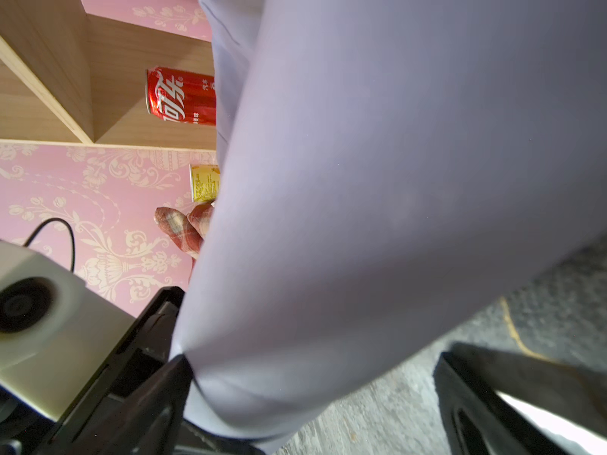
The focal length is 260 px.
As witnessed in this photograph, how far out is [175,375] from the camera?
0.287 feet

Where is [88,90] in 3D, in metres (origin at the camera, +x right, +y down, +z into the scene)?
(-0.326, -0.194, 0.393)

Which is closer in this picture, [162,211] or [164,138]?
[164,138]

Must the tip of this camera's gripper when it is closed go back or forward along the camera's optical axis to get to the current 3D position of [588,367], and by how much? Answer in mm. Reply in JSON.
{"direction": "back", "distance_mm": 35}

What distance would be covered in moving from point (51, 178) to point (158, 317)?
0.687 m

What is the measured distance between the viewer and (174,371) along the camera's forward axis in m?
0.087

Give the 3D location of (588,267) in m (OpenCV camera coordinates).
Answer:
(0.069, 0.009, 0.060)

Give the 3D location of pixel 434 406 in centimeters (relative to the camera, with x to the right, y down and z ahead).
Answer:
(5.3, 6.7, 10.3)

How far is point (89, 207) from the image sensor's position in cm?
64.3

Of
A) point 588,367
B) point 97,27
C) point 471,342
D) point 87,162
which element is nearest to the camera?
point 588,367

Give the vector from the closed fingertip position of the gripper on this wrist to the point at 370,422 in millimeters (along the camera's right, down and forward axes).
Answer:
(34, 51, 46)

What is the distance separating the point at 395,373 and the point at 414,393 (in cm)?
1.1

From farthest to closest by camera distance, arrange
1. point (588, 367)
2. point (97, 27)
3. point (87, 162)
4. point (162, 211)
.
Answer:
point (87, 162) → point (162, 211) → point (97, 27) → point (588, 367)

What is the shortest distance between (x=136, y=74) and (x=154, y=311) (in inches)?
17.28

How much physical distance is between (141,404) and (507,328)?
0.108 meters

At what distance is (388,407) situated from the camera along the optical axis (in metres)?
0.128

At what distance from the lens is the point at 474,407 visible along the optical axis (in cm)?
7.4

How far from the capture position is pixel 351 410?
0.517ft

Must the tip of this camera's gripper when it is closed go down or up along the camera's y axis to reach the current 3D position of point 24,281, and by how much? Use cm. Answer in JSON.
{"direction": "up", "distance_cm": 2.7}

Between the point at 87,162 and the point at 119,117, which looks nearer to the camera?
the point at 119,117

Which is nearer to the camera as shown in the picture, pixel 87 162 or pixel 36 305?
pixel 36 305

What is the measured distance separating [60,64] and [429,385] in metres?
0.459

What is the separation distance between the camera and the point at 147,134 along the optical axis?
0.446 meters

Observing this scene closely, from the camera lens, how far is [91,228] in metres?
0.646

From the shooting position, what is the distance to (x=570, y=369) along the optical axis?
0.064m

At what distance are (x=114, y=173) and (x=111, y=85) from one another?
309 mm

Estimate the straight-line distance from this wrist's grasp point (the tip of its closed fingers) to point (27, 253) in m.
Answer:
0.130
